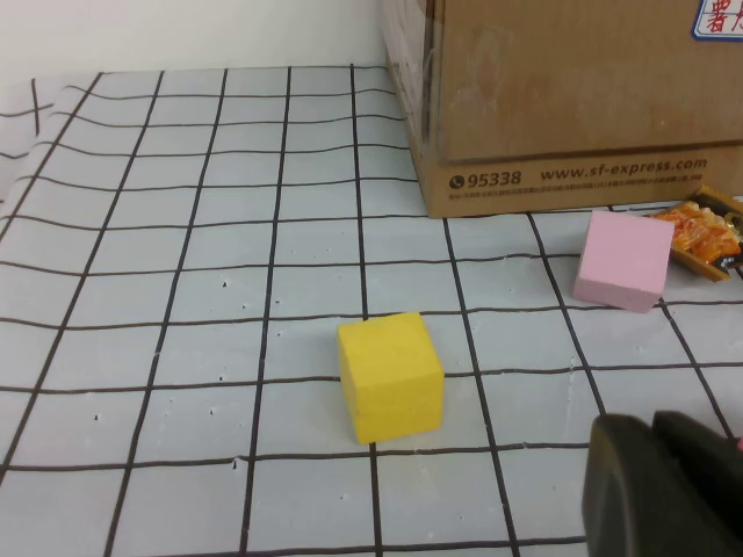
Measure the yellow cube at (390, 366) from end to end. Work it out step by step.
True size ≈ 4.9 cm
Edges: (381, 317), (403, 436)
Apparent size = √((403 − 381)² + (436 − 317)²) = 121 px
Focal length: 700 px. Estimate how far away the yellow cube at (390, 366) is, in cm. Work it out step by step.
Distance = focal length × true size ÷ apparent size = 700 × 4.9 ÷ 121 = 28.3 cm
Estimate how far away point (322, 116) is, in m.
0.491
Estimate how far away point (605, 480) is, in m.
0.103
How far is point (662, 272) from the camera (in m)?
0.328
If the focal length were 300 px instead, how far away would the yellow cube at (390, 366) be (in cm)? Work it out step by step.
Distance = focal length × true size ÷ apparent size = 300 × 4.9 ÷ 121 = 12.1 cm
